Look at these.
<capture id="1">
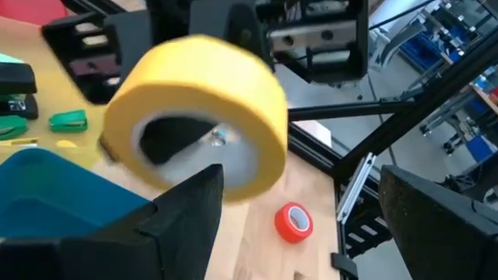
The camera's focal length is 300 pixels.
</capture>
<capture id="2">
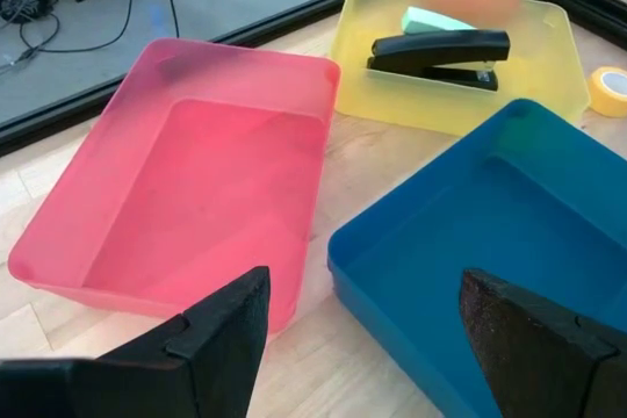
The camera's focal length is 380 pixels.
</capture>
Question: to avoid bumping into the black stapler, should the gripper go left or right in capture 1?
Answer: Right.

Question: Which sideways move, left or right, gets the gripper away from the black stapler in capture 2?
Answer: Left.

